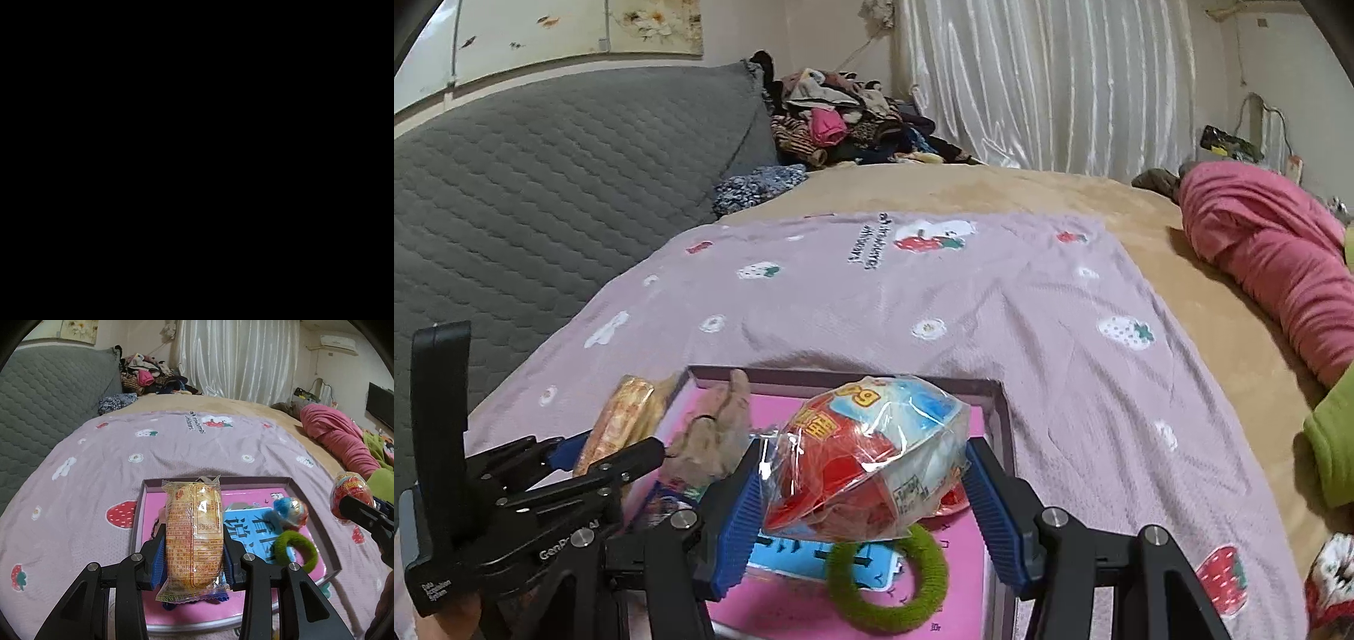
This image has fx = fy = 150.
Operator: Give the 3D distance separating the biscuit pack seen at <194, 531> and the pink tray seen at <304, 539>.
Robot: approximately 202mm
Operator: Give the 3D distance separating the spot at <263, 454> and the spot at <197, 393>.
Robot: approximately 1739mm
Operator: Give the 3D distance separating the spot at <168, 467> and the spot at <98, 566>.
Robot: approximately 261mm
Operator: Give the 3D distance separating the spot at <310, 522> and the spot at <275, 550>.
Robot: approximately 112mm
Operator: How far into the scene is the pink tray seen at <304, 539>, counting from the camera?
Robot: approximately 184mm
Operator: distance camera the spot at <98, 566>
Robot: approximately 63mm
